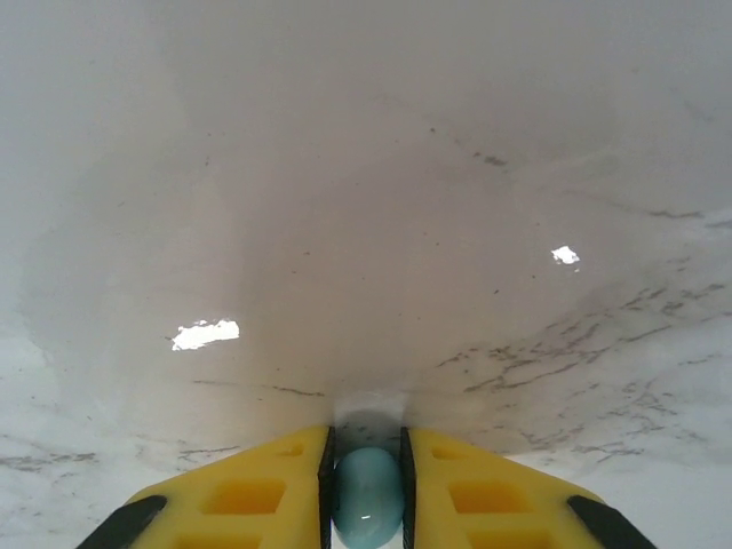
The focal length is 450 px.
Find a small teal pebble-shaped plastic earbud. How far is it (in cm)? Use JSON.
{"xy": [370, 496], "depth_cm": 8.3}
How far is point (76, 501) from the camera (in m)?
0.10
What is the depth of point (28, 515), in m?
0.11
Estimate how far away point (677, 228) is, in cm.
6.7
